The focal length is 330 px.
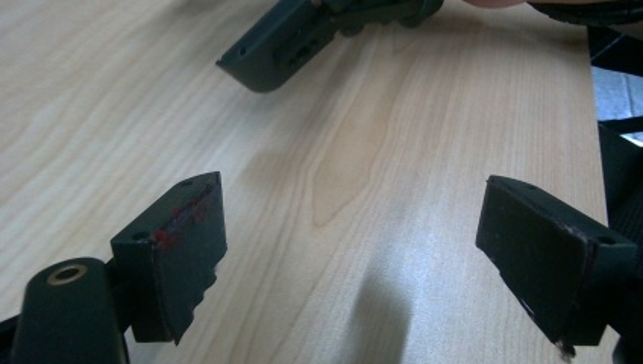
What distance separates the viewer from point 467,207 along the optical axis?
150 millimetres

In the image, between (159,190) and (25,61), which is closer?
(159,190)

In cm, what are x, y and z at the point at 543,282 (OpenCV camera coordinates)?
(5.1, 2.3, 7.5)

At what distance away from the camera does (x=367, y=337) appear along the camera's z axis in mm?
115

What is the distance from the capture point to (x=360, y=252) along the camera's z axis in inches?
5.16

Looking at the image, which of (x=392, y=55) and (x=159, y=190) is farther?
(x=392, y=55)

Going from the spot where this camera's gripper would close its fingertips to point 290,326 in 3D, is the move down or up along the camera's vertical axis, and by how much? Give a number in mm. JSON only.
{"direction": "down", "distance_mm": 42}

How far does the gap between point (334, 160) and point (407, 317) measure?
0.073m

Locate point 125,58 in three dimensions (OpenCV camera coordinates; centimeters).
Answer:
(-10.1, -6.4, 16.7)

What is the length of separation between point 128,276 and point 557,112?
0.228m

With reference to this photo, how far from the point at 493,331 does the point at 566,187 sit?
0.090 metres

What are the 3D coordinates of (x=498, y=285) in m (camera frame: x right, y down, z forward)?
(0.071, 0.042, 0.132)

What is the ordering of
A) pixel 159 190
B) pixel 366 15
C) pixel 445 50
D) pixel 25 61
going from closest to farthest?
pixel 366 15 < pixel 159 190 < pixel 25 61 < pixel 445 50

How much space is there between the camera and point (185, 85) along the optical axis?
164 mm

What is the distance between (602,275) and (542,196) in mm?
24

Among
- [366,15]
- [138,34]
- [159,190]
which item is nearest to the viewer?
[366,15]

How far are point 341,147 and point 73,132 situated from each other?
0.386ft

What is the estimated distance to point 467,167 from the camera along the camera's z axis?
0.531ft

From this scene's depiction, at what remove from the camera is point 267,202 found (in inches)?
5.37

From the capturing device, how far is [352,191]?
145 millimetres

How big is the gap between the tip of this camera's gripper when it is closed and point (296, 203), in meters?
0.032

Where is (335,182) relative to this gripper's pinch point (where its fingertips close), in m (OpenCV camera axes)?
(-0.003, -0.007, 0.033)

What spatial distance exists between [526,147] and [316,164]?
116 millimetres

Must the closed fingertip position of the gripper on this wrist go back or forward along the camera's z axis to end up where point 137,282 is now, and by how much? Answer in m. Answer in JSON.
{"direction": "back", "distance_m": 0.050}

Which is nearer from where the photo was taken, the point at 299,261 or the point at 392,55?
the point at 299,261

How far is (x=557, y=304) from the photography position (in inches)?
2.79

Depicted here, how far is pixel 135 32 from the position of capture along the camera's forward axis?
0.178 m
